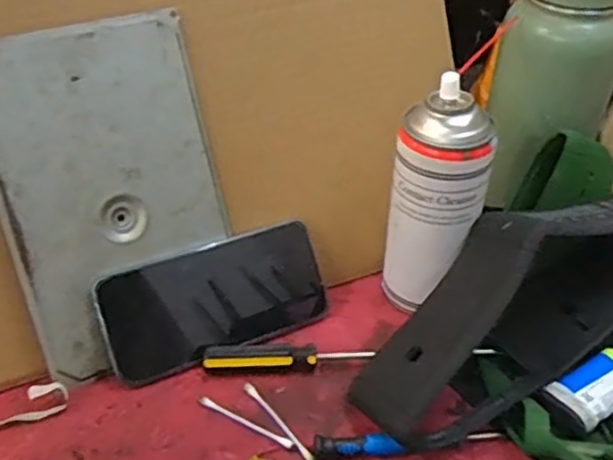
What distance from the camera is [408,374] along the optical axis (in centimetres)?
44.0

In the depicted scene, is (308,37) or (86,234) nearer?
(86,234)

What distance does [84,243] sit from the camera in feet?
1.525

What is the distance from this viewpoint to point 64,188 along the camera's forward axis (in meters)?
0.452

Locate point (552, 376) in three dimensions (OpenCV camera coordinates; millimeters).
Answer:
(165, 98, 464)

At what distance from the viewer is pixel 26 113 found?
1.419 feet

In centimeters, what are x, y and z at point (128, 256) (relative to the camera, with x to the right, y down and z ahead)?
(-12.7, 1.9, 47.8)

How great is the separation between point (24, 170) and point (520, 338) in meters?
0.369

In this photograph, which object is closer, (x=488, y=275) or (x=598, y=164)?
(x=488, y=275)

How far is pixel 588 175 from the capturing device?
1.687 ft

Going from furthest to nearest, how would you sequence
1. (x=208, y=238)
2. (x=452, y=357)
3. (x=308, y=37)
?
(x=308, y=37) → (x=208, y=238) → (x=452, y=357)

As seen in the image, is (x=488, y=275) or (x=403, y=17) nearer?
(x=488, y=275)

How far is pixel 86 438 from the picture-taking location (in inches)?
16.86

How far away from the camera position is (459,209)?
47.4 centimetres

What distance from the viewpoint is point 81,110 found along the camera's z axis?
1.480 ft

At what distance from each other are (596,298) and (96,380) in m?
0.369

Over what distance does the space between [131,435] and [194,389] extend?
5.3 centimetres

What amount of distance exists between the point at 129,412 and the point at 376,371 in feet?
0.552

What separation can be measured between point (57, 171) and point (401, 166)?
235 millimetres

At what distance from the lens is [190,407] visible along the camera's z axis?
1.498 ft

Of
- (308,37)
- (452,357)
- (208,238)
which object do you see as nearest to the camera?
(452,357)

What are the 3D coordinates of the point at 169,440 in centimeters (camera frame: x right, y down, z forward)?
(-8.9, 13.7, 43.8)
